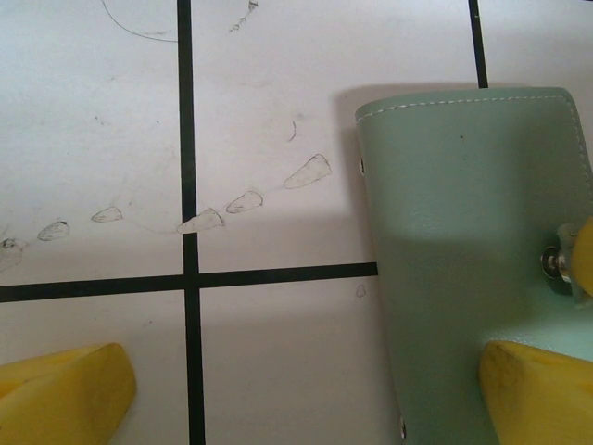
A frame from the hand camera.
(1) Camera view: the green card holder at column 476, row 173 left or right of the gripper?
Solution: Hmm, right.
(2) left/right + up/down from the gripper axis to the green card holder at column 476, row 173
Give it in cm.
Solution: The gripper should go 4.7 cm to the right and 4.1 cm up.
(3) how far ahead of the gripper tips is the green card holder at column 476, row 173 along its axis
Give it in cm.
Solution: It's 2.5 cm.
